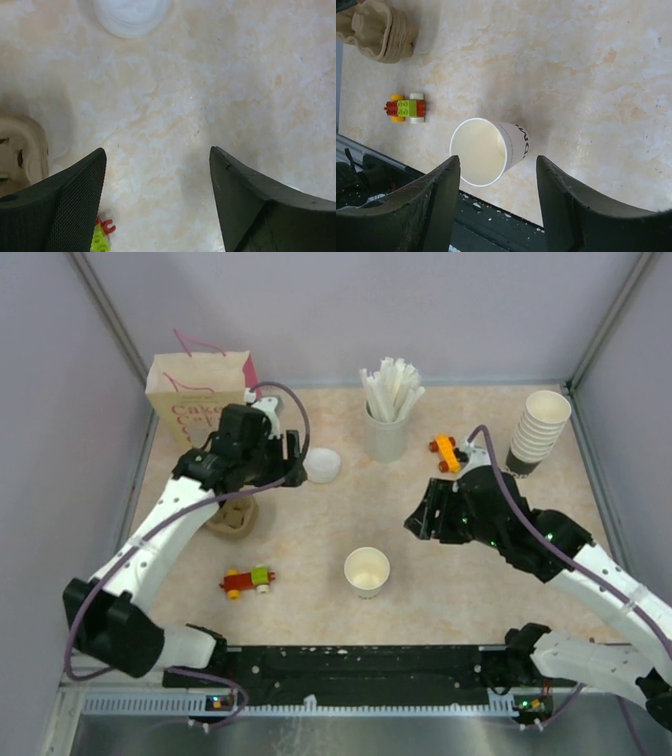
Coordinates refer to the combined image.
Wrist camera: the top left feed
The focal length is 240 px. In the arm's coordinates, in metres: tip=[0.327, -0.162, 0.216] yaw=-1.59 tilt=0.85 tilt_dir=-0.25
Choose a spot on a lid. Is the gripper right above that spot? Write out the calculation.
Lid: at (132, 10)
Going straight down, the gripper lands at: (122, 128)
Gap right in the picture ≈ 0.008 m
Gap up in the picture ≈ 0.149 m
Picture right, in the arm's axes = (cos(yaw), sin(yaw)) = (cos(-1.59), sin(-1.59)) = (-0.019, -1.000)
Picture up, in the arm's axes = (-sin(yaw), cos(yaw)) = (1.000, -0.019)
Move = gap right × picture right + gap up × picture up = 0.008 × (-0.019, -1.000) + 0.149 × (1.000, -0.019) = (0.149, -0.011) m
New position = tip + move = (0.327, -0.162) + (0.149, -0.011) = (0.476, -0.173) m
Length of the move = √(0.149² + (-0.011)²) = 0.149 m
Lined up (within 0.02 m)? 0.149 ≥ 0.02, so no
